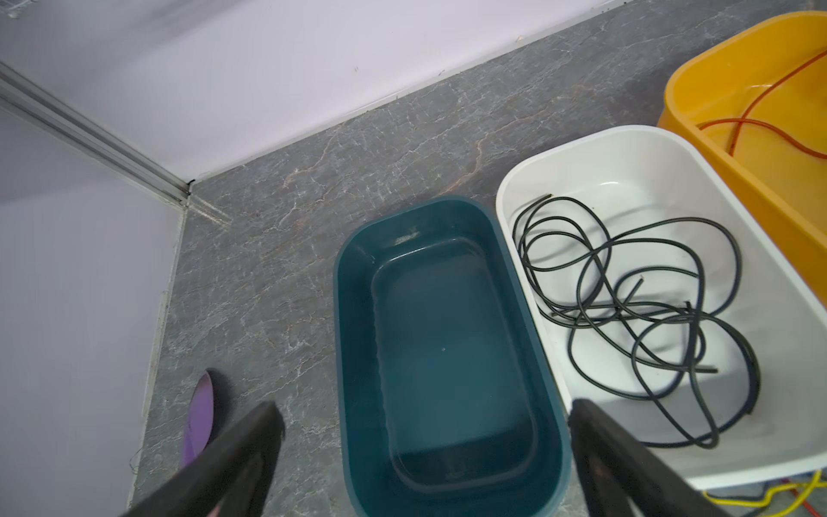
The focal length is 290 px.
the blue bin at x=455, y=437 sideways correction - Right 3.5 centimeters.
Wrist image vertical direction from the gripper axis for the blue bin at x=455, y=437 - Down.
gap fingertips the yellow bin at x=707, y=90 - 41.3 centimeters.
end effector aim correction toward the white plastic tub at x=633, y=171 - Right 21.4 centimeters / up 2.8 centimeters.
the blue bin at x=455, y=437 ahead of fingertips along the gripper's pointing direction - 10.4 centimeters.
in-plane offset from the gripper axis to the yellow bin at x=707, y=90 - Right 29.9 centimeters / up 9.4 centimeters.
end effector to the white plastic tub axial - 22.6 centimeters.
